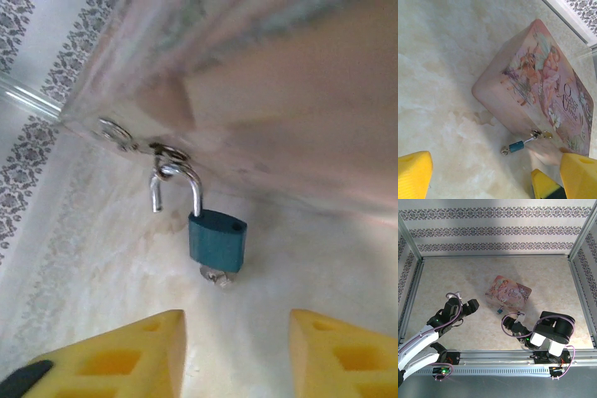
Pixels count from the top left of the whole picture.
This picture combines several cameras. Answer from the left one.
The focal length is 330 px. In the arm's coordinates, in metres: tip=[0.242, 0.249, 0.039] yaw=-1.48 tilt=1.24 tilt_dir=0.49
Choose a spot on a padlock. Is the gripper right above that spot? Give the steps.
Padlock: at (216, 239)
Spot straight below the gripper: (309, 342)
Offset right in the picture ≈ -0.021 m
Offset up in the picture ≈ 0.039 m
Picture right, in the arm's axes = (cos(yaw), sin(yaw)) = (cos(-1.48), sin(-1.48)) = (0.091, -0.996)
Picture up, in the arm's axes = (-sin(yaw), cos(yaw)) = (0.996, 0.091)
Move = offset right × picture right + offset up × picture up = -0.021 × (0.091, -0.996) + 0.039 × (0.996, 0.091) = (0.037, 0.024) m
Target = tip + move = (0.242, 0.249) + (0.037, 0.024) = (0.279, 0.273) m
Length of the move = √(0.037² + 0.024²) = 0.044 m
Lined up (within 0.02 m)? 0.044 ≥ 0.02, so no
